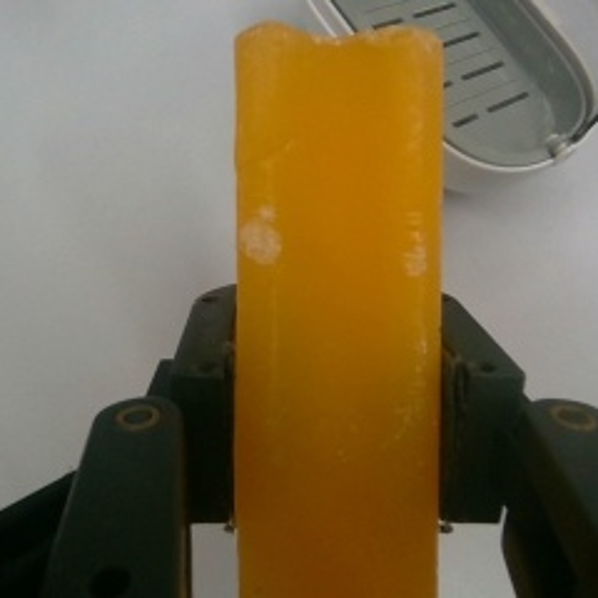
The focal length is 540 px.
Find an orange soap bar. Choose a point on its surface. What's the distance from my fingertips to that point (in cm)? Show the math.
Where the fingertips would meet: at (318, 330), depth ≈ 11.2 cm
Orange soap bar: at (337, 95), depth ≈ 7.8 cm
Ahead = object depth - fingertip depth = 7.8 - 11.2 = -3.4 cm
Right of the fingertips ≈ 0.0 cm
Down from the fingertips ≈ -3.6 cm
Straight-line distance = √(ahead² + right² + down²) = √((-3.4)² + 0.0² + (-3.6)²) = 5.0 cm
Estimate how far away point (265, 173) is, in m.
0.079
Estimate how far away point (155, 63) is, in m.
0.245
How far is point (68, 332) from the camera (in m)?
0.219
